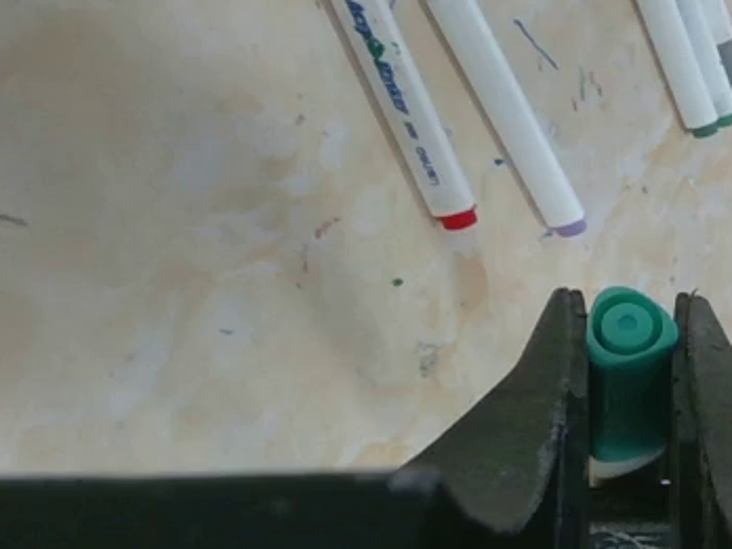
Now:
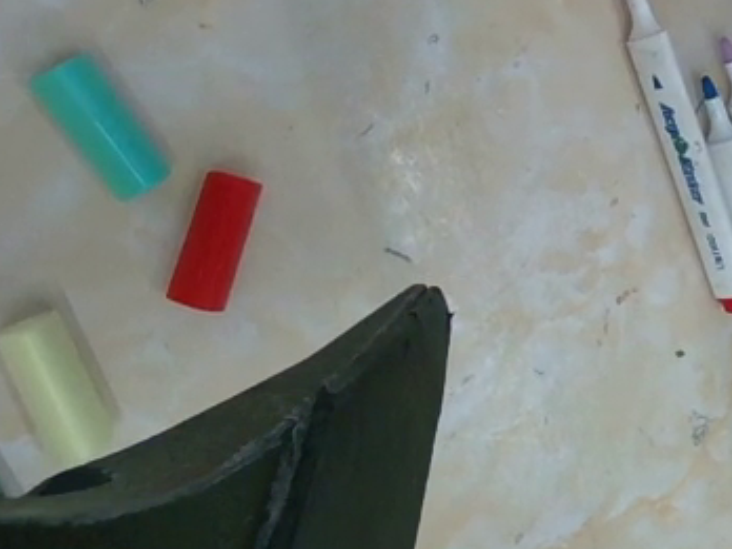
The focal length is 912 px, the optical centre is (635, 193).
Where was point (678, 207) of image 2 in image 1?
[379, 119]
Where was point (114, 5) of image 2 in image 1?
out of view
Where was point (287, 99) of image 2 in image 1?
out of view
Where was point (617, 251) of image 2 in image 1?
[309, 177]
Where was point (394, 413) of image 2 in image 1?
on the gripper
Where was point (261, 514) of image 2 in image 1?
on the gripper
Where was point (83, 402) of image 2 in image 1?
out of view
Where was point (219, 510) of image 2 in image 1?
on the gripper
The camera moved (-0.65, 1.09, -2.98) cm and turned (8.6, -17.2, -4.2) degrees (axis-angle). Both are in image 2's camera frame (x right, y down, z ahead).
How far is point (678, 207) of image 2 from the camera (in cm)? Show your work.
In image 1: (379, 119)
Lens distortion: small
With the camera's turn undone = (379, 119) rotated by (-8.6, 17.2, 4.2) degrees = (661, 249)
Shift in y = 249 − 207 = 42 px
Pixels from centre = 249 − 193 = 56 px
Depth = (focal length × move down − pixels from centre × move ahead) / shift = (912 × 1.09 − 56 × (-2.98)) / 42 = (994.08 − (-166.88)) / 42 = 1160.96 / 42 = 27.6 cm
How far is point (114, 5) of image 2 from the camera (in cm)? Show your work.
In image 1: out of view, so can't triangulate
Depth ≈ 19.3 cm
